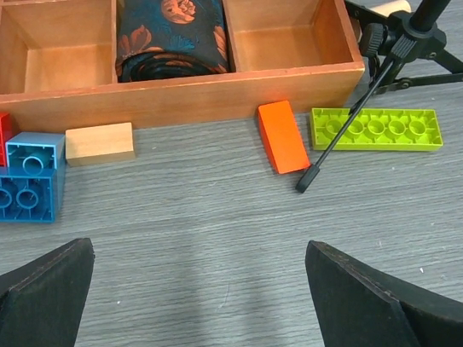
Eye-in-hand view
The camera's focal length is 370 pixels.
Prompt: If you cut the picture in two and binned the half with the part of the wooden compartment tray at pixel 14,57, which half, right or left, did you bin?
Response: left

Prompt: If this photo were printed as a transparency, would the green brick at pixel 384,130 appear on the right or left when viewed face-down?
Response: left

Prompt: Taking the top-left corner as the origin, which would have the minimum y pixel coordinate, the short tripod at pixel 404,37 or the green brick at pixel 384,130?
Response: the short tripod

